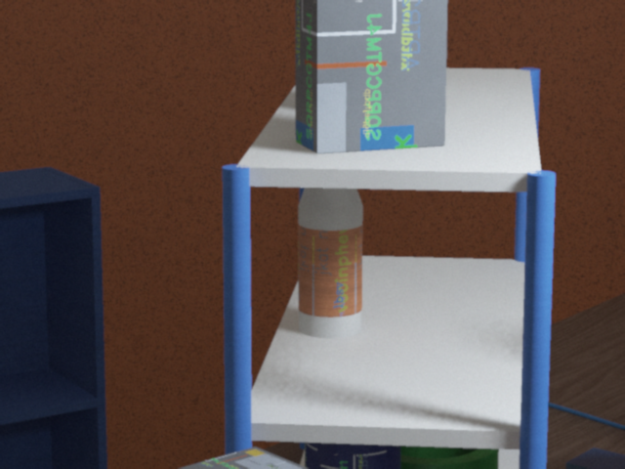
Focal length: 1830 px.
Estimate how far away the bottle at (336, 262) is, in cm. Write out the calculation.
Real size: about 4.3 cm
Endpoints: (299, 262), (361, 262)
Size in pixels = 361 - 299 = 62 px
Depth = focal length * real size / size in pixels = 1830 * 4.3 / 62 = 126.9 cm
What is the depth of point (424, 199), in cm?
371.3
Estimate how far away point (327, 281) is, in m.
1.25
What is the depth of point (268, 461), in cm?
101.9
